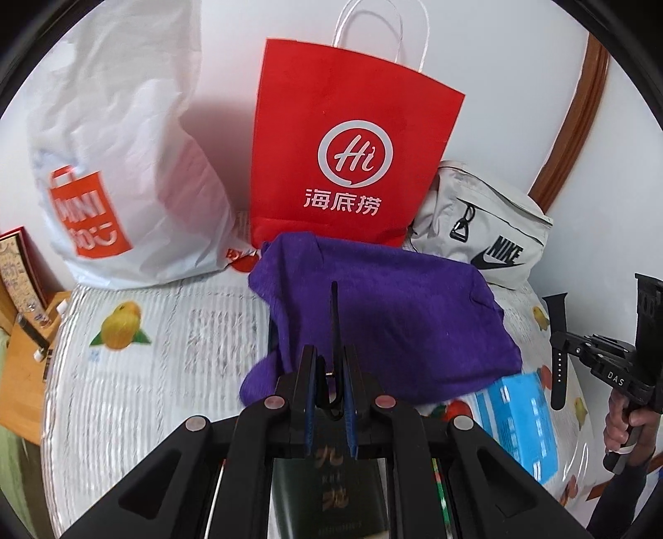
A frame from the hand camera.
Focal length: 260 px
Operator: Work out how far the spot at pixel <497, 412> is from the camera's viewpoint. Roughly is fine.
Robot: 23 centimetres
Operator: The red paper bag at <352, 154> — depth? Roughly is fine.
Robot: 25 centimetres
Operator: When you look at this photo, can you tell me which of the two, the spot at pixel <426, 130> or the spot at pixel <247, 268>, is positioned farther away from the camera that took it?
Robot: the spot at pixel <247, 268>
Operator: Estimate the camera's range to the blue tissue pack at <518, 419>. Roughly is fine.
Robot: 20 centimetres
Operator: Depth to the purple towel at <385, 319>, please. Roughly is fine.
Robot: 31 centimetres
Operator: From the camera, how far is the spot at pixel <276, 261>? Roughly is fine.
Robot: 29 centimetres
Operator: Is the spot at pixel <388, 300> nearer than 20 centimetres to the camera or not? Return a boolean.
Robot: false
